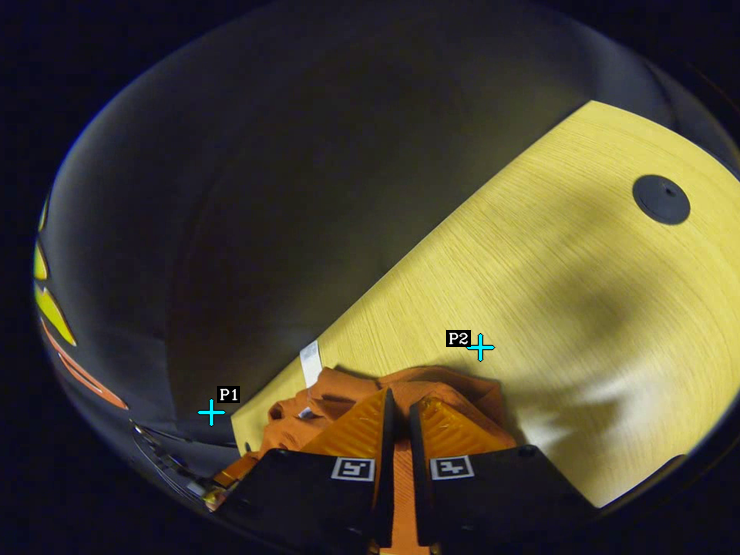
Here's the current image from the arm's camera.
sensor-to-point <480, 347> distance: 0.170 m
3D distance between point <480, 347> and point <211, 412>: 0.594 m
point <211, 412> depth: 0.408 m
